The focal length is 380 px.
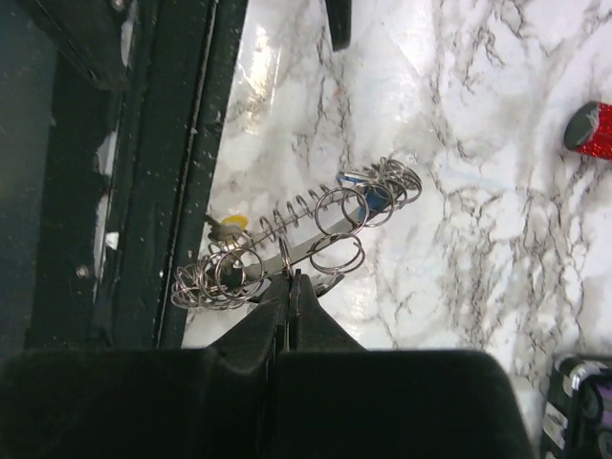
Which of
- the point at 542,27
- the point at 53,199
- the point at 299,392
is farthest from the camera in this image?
the point at 53,199

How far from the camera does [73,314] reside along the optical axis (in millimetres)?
358

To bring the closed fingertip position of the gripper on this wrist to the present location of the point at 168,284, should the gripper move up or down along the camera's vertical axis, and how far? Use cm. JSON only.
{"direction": "down", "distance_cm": 3.0}

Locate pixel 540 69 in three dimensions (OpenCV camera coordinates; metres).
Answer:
(0.190, -0.133, 0.304)

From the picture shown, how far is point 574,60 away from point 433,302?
0.755 ft

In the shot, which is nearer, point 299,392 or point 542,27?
point 299,392

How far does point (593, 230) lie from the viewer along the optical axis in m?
0.32

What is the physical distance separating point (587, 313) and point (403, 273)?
168 millimetres

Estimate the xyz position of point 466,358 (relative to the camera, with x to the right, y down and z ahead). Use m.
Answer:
(0.014, 0.011, 0.034)

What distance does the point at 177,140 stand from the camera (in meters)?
0.33

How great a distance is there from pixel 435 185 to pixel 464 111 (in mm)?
65

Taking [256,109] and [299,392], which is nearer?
[299,392]

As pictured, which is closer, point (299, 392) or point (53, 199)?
point (299, 392)

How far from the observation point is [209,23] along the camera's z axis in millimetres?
315

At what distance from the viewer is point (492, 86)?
1.010ft

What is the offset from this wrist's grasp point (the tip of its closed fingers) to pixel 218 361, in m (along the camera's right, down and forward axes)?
(-0.004, -0.005, -0.108)

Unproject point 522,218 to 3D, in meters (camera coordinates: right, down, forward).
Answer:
(0.185, -0.011, 0.322)

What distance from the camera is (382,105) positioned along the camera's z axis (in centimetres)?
31.6

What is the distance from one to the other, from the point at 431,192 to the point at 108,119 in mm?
291

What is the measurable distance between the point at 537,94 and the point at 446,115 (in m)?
0.08

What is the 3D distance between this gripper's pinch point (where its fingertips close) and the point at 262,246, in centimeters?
19.0

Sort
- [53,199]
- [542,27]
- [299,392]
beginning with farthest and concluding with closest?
[53,199]
[542,27]
[299,392]

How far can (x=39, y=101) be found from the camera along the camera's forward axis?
1.085 feet

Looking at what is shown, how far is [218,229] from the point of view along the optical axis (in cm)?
33.8

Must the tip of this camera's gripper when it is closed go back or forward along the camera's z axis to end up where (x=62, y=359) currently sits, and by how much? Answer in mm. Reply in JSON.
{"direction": "back", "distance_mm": 115}

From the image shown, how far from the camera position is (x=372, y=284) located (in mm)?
339

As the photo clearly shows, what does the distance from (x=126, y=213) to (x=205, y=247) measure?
0.258ft
